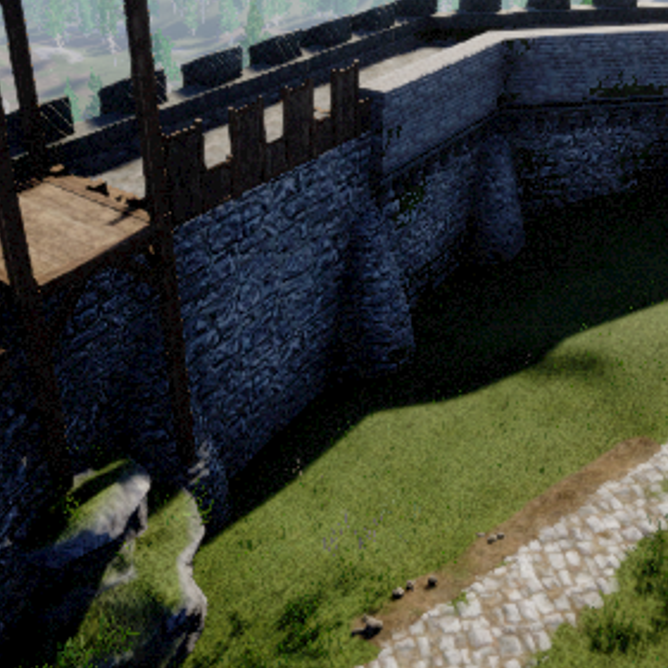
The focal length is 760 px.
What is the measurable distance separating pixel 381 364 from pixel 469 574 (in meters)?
8.95

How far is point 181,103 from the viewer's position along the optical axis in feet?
65.4

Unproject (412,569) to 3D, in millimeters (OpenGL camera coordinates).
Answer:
(1620, -4661, -17105)

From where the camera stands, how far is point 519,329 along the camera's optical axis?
25.5 m

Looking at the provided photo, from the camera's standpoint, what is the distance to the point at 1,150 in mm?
11252

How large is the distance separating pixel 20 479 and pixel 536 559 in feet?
32.7

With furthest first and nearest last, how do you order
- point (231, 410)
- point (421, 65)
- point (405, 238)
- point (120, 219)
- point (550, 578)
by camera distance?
point (405, 238) > point (421, 65) > point (231, 410) > point (550, 578) > point (120, 219)

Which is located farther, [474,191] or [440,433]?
[474,191]

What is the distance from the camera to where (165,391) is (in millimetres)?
17436

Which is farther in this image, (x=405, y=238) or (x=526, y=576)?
(x=405, y=238)

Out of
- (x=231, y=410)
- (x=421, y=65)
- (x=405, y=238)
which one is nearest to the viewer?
(x=231, y=410)

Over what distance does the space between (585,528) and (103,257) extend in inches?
441

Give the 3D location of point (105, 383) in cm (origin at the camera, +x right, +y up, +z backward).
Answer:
(-487, -91, -1672)

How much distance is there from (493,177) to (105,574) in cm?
1936

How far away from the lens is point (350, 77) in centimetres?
1980

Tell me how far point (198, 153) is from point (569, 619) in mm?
11613

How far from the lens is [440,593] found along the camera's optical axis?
1589 centimetres

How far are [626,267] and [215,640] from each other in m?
18.4

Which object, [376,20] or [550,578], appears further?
[376,20]

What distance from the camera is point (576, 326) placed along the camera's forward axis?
2452 cm

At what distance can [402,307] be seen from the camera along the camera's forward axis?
24.0 meters

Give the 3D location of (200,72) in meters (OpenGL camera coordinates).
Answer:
(-3.87, 7.60, -20.95)

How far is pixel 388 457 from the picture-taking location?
21.1 metres
